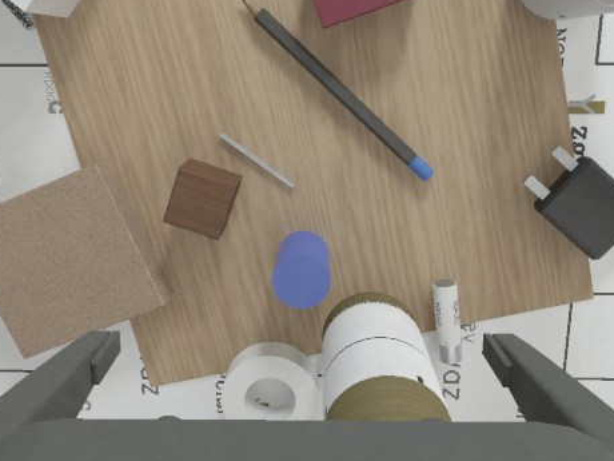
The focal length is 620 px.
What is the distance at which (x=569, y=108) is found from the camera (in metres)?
0.351

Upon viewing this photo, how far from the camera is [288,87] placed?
35.0cm

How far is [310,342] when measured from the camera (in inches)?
15.50

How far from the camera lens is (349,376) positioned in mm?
296

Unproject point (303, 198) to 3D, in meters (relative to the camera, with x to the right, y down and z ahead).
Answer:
(-0.002, -0.019, 0.368)

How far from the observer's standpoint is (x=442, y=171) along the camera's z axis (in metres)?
0.362

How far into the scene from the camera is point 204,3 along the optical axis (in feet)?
1.108

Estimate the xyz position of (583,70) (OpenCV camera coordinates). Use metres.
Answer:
(0.156, -0.090, 0.345)

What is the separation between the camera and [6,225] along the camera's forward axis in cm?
35.2

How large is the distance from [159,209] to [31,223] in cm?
7.2

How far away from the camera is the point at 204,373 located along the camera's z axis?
40.1 cm
